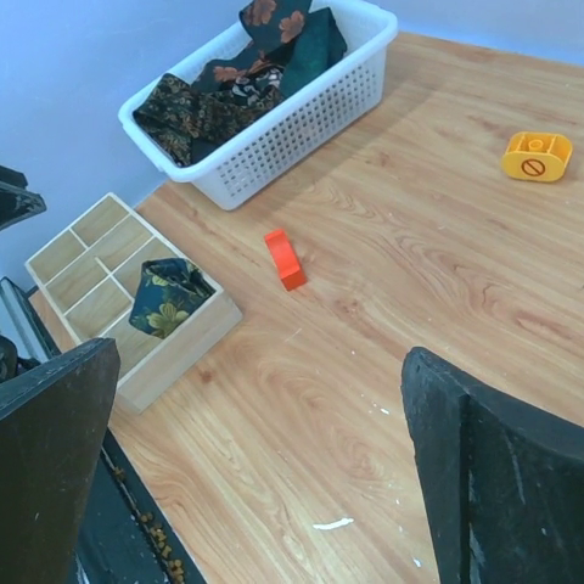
> Forward distance along the tool axis, fingertips to the fabric @ column 173, row 292?
(A) 147 mm
(B) 259 mm
B
> Does the fabric @ column 173, row 292 lie on the left-hand or right-hand side of the gripper?
(A) left
(B) right
A
